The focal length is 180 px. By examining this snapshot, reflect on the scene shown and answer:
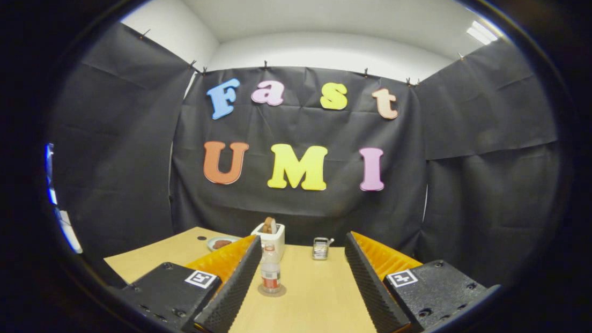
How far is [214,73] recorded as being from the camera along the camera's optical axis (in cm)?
133.3

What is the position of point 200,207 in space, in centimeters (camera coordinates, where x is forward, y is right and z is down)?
(103.4, -64.9, 31.5)

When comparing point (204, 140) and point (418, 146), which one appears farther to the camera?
point (204, 140)

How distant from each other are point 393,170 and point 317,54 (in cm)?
137.8

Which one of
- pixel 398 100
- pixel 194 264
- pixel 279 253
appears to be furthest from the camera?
pixel 398 100

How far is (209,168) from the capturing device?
43.14 inches

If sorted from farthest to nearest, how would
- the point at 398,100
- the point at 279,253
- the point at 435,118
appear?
the point at 398,100
the point at 435,118
the point at 279,253

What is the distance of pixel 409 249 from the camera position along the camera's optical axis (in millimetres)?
881

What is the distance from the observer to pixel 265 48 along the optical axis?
144.9 centimetres

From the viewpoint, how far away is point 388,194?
972mm

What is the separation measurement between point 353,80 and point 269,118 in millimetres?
756

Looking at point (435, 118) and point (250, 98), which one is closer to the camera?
point (435, 118)

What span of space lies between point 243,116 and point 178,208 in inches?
36.10

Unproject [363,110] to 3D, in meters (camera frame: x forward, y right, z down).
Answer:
(1.111, 0.471, -0.451)

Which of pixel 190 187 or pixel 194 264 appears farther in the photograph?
pixel 190 187

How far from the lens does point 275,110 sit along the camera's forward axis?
3.796 ft

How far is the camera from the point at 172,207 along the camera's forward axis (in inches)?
41.91

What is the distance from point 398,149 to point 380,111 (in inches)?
13.28

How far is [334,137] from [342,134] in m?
0.057

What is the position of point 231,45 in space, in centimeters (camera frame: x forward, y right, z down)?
(155.4, -81.1, -170.8)

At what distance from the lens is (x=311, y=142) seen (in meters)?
1.093

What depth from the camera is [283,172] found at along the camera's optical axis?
1051mm

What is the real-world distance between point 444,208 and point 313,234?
827mm
